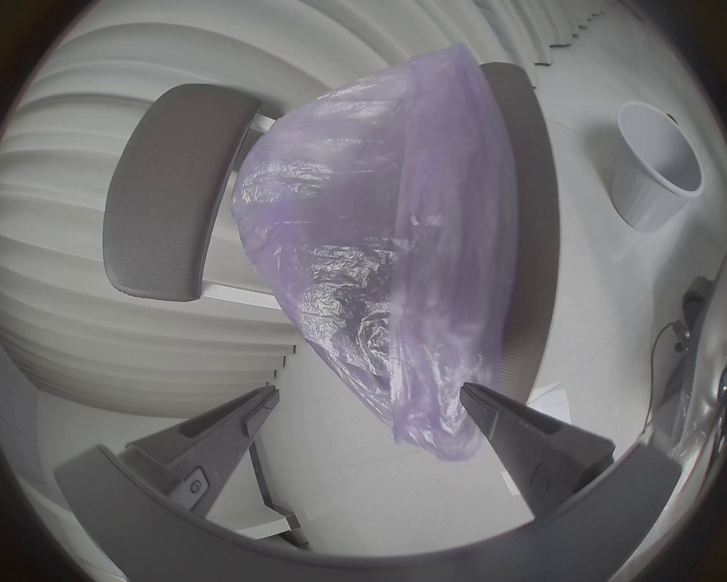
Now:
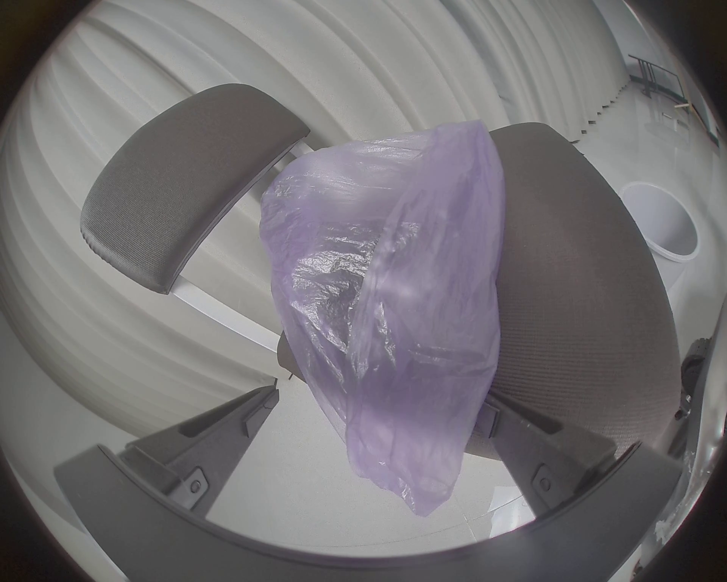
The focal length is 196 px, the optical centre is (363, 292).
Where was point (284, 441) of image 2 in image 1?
[327, 377]
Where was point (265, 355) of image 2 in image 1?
hidden
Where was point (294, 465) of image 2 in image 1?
[339, 396]
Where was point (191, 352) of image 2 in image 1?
[225, 327]
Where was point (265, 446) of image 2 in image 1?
[311, 385]
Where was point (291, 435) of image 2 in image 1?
[332, 371]
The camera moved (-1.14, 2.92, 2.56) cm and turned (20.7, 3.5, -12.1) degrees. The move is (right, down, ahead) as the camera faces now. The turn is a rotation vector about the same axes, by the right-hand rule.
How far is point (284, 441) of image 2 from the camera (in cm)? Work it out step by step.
In image 1: (327, 377)
Lens distortion: too large to triangulate
Depth ≈ 68.6 cm
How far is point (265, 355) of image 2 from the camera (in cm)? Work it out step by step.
In image 1: hidden, so can't triangulate
Depth ≈ 80.1 cm
